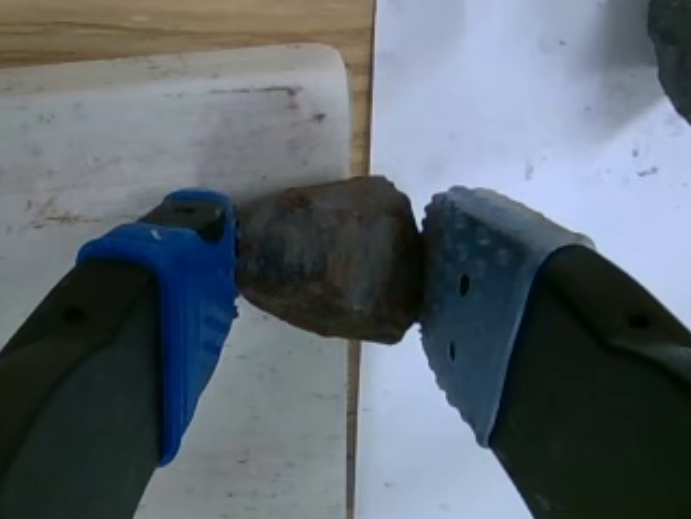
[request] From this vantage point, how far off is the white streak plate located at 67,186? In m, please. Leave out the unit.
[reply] 0.110
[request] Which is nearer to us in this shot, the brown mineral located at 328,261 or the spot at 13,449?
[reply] spot at 13,449
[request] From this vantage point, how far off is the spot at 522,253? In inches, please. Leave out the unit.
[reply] 4.5
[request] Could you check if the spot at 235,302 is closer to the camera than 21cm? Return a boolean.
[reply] true
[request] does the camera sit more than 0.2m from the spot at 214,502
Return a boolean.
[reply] false
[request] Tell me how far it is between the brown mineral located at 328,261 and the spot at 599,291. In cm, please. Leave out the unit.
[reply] 4.2
